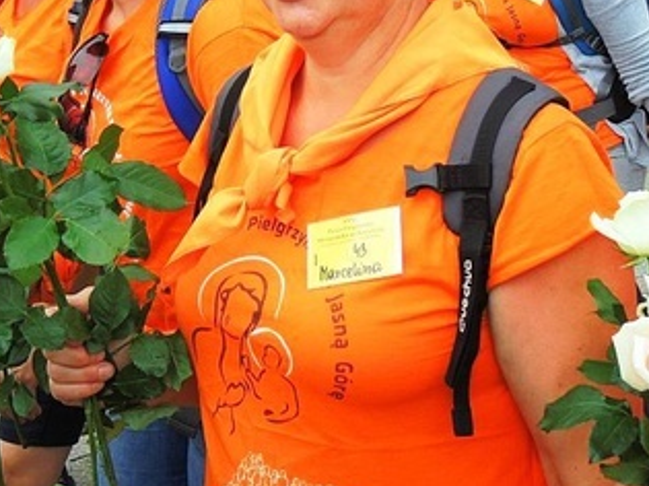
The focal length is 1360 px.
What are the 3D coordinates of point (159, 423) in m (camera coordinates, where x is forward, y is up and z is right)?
(2.82, -0.36, -0.33)

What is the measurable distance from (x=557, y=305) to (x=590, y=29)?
92.8 inches

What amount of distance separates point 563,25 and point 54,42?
1630 mm

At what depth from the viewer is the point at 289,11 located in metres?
2.06

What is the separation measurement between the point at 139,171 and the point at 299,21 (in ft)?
1.10

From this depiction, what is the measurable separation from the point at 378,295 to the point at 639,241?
452 mm

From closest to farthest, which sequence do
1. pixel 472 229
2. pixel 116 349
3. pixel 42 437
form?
pixel 472 229 < pixel 116 349 < pixel 42 437

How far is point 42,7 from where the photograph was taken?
3193 mm

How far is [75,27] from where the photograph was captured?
120 inches

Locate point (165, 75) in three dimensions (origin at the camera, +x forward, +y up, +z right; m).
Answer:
(2.70, 0.33, -0.31)

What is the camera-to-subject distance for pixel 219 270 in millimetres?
2077

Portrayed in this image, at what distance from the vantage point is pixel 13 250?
6.54ft

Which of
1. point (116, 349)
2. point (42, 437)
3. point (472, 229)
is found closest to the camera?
point (472, 229)

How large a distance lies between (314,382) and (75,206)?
447 mm

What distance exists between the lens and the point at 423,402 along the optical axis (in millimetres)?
1911

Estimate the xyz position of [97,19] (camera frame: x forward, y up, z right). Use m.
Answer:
(2.96, 0.48, -0.49)

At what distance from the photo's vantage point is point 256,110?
2166 millimetres

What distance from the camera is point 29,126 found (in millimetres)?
2090

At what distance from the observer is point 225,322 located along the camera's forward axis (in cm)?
206

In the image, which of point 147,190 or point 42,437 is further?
point 42,437

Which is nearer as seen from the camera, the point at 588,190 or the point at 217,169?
the point at 588,190

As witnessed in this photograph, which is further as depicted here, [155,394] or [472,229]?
[155,394]

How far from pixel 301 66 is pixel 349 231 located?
0.43m
